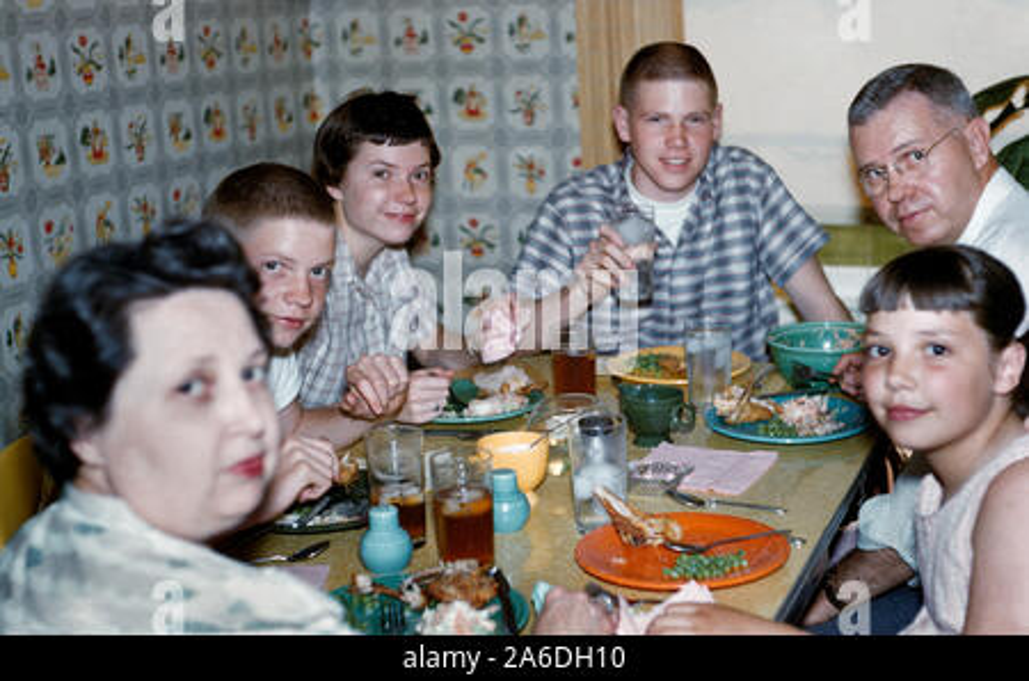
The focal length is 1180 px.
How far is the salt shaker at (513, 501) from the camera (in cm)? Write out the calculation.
Edges: (509, 469), (512, 533)
Actual span ≈ 10.0 cm
Span in pixels = √((512 − 509)² + (533 − 469)²) = 64 px
Distance = focal length × actual span / span in pixels = 1180 × 10.0 / 64 = 184.4 cm
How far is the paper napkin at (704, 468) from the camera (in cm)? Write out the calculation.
Edges: (641, 460), (770, 468)
Actual span ≈ 22.5 cm
Span in pixels = √((770 − 641)² + (468 − 460)²) = 129 px
Distance = focal length × actual span / span in pixels = 1180 × 22.5 / 129 = 205.8 cm
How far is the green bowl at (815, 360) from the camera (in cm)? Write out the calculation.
Edges: (767, 347), (860, 347)
Actual span ≈ 21.3 cm
Span in pixels = 860 − 767 = 93 px
Distance = focal length × actual span / span in pixels = 1180 × 21.3 / 93 = 270.3 cm
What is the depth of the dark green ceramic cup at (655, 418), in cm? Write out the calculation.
Edges: (621, 412), (694, 412)
Actual span ≈ 13.6 cm
Span in pixels = 694 − 621 = 73 px
Distance = focal length × actual span / span in pixels = 1180 × 13.6 / 73 = 219.8 cm
